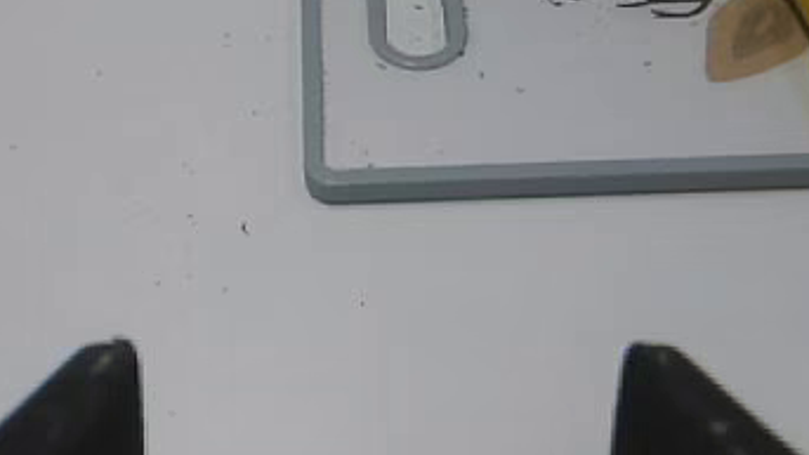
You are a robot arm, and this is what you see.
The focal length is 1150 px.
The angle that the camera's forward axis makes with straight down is 35°.
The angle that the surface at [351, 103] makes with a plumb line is 88°.
